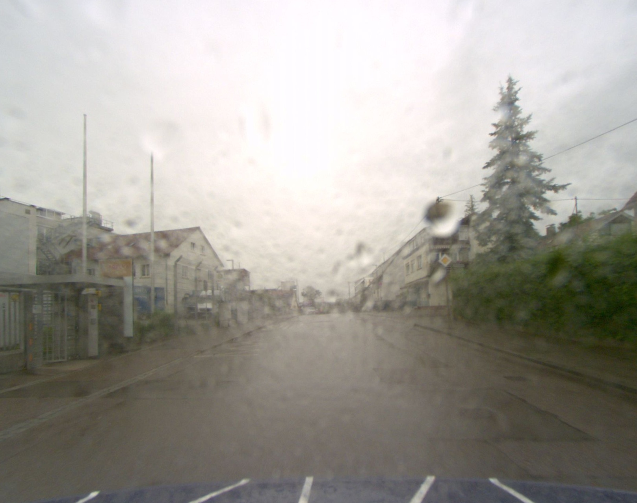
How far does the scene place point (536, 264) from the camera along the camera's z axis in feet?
36.4

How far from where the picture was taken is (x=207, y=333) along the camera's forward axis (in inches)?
690

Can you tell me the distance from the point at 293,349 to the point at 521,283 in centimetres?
776

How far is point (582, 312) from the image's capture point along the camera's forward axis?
29.5 ft

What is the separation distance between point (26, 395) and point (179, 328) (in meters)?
8.33

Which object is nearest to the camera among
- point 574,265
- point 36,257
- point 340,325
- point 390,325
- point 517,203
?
point 574,265

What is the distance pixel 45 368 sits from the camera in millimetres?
9689

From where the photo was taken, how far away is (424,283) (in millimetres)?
38139

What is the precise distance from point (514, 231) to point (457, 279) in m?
3.48

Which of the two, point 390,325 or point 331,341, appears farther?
point 390,325

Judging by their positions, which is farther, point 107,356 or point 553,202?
point 553,202

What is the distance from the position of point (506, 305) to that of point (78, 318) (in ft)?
46.9

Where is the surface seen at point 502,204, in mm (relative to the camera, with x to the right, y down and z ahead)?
(7934, -1940, 16159)

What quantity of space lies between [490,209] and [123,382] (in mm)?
16359

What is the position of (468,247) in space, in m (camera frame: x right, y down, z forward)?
(14.75, -0.24, 36.29)

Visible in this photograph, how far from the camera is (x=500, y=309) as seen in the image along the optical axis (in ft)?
43.7

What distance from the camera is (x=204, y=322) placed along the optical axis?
59.9ft

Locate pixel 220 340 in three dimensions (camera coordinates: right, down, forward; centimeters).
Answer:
(-422, 382, 1488)

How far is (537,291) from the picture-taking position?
10.9 metres

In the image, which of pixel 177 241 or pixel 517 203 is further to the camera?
pixel 177 241

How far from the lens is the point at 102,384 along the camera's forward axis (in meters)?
7.50

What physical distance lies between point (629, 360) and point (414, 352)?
183 inches

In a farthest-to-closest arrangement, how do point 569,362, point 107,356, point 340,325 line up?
point 340,325
point 107,356
point 569,362
